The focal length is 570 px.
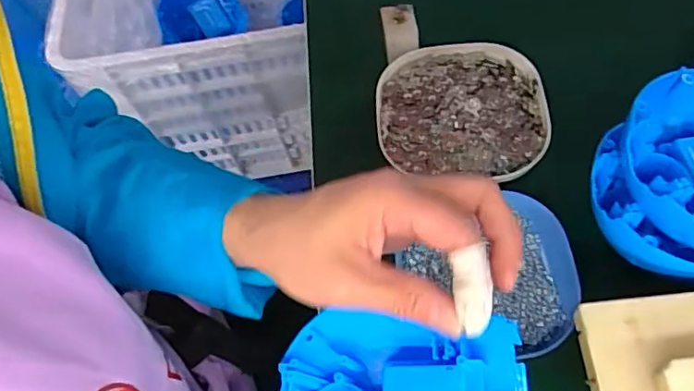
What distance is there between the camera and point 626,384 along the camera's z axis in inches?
12.33

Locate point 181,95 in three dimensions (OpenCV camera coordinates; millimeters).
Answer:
(-210, -128, 750)

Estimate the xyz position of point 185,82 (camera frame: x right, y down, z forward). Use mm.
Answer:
(-201, -142, 732)

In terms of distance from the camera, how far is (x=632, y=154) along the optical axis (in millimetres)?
359

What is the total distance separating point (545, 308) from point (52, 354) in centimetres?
31.2

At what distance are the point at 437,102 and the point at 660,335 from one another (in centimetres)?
25.5

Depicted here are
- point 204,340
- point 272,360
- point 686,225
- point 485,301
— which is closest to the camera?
point 485,301

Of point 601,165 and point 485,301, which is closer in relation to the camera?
point 485,301

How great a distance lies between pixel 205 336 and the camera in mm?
463

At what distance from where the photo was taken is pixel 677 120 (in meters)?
0.40

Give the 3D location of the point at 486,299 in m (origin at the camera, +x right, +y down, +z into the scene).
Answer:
(0.066, 0.049, 0.264)

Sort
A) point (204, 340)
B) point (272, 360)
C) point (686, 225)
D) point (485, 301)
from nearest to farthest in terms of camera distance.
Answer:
point (485, 301)
point (686, 225)
point (204, 340)
point (272, 360)

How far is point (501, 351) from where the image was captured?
1.043ft

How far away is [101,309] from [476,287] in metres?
0.17

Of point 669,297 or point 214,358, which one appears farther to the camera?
point 214,358

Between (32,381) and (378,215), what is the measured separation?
154mm

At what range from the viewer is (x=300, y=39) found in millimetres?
674

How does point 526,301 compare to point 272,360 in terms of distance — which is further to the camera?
point 272,360

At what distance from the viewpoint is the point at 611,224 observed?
0.37 metres

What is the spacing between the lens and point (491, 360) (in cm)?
32.1

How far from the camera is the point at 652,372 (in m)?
0.31

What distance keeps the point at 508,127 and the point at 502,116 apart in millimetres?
12

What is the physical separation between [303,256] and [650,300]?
212 millimetres
